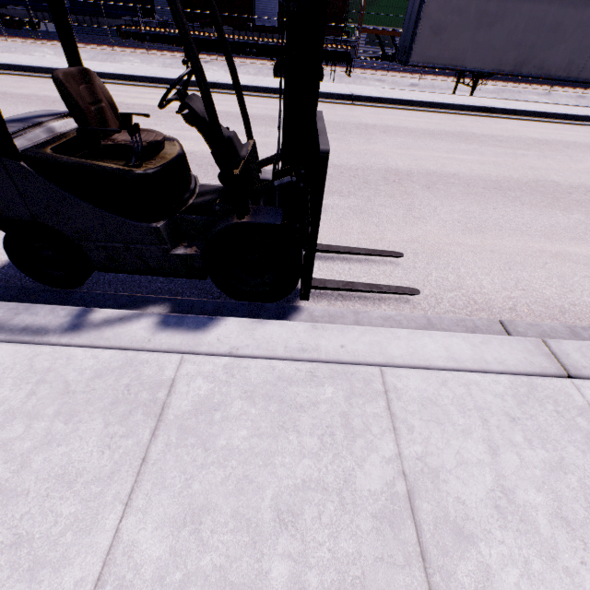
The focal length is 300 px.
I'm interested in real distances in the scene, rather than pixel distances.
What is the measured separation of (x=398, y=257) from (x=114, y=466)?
9.71 ft

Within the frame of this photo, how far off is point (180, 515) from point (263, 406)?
23.3 inches

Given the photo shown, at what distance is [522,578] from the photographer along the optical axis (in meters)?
1.18

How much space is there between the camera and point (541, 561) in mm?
1223

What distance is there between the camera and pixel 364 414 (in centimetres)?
165

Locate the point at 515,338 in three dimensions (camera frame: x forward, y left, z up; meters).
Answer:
(2.13, -1.59, -0.32)

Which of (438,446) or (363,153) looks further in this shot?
(363,153)

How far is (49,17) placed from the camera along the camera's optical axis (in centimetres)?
2031

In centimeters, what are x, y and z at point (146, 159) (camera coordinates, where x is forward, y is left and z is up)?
(217, 110, 99)

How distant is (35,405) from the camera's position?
156 cm

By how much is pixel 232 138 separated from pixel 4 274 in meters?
2.44

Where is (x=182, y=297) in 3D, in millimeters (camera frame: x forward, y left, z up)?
(2621, 1003, -20)

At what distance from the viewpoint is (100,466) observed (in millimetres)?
1365

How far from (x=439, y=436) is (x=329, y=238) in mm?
2472

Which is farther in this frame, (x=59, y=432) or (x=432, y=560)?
(x=59, y=432)

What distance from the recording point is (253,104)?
368 inches

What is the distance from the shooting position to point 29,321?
194 cm

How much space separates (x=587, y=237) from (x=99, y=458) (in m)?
5.85

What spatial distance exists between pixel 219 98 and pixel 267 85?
2.11m

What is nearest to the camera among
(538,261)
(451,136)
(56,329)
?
(56,329)

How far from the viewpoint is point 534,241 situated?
3.88 meters

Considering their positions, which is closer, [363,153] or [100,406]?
[100,406]

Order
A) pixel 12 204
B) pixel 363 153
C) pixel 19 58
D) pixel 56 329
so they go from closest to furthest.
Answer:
pixel 56 329 → pixel 12 204 → pixel 363 153 → pixel 19 58
